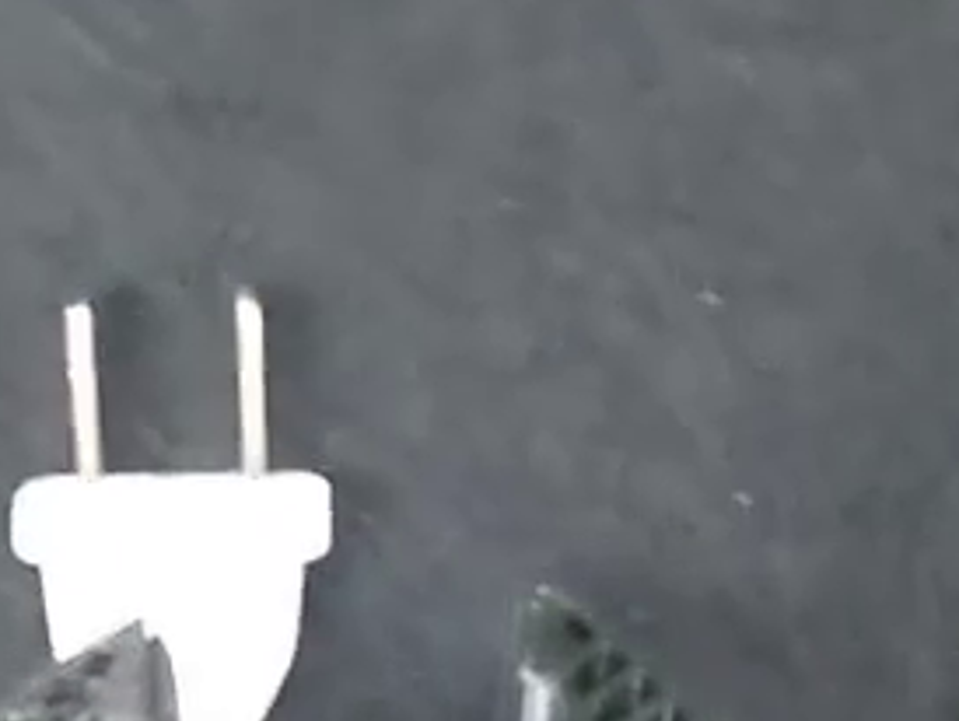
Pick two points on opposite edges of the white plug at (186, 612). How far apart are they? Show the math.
Physical span ≈ 2.0 cm
Endpoints: (43, 580), (296, 637)
Apparent span = √((296 - 43)² + (637 - 580)²) = 259 px
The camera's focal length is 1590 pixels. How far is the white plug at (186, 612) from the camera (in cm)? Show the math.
Depth = focal length × physical span / apparent span = 1590 × 2.0 / 259 = 12.3 cm
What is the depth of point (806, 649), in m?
0.136
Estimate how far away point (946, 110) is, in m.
0.127
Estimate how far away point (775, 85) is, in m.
0.125
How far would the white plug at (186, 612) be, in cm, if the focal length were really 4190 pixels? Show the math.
Depth = focal length × physical span / apparent span = 4190 × 2.0 / 259 = 32.4 cm
